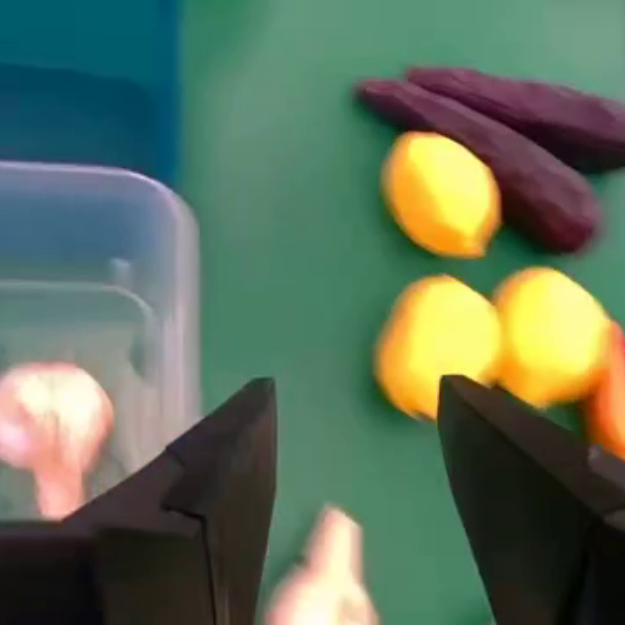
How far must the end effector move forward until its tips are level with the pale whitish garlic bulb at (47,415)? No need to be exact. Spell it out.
eight centimetres

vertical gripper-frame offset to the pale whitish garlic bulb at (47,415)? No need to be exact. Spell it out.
down: five centimetres

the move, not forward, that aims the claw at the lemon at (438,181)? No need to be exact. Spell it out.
right: six centimetres; up: two centimetres

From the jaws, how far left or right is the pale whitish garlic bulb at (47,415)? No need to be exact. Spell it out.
left: ten centimetres

